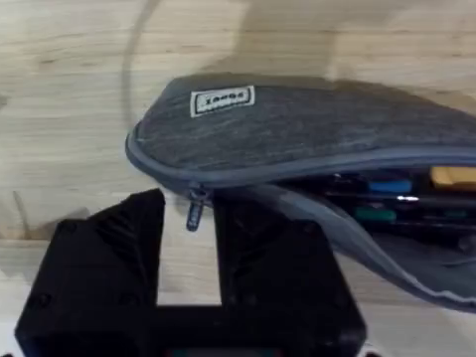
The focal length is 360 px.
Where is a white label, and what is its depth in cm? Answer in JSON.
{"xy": [209, 100], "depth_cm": 20.9}
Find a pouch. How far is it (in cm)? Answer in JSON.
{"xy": [236, 133], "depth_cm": 18.9}
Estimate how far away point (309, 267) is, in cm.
11.8
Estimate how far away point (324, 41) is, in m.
0.23
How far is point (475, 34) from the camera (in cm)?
21.4
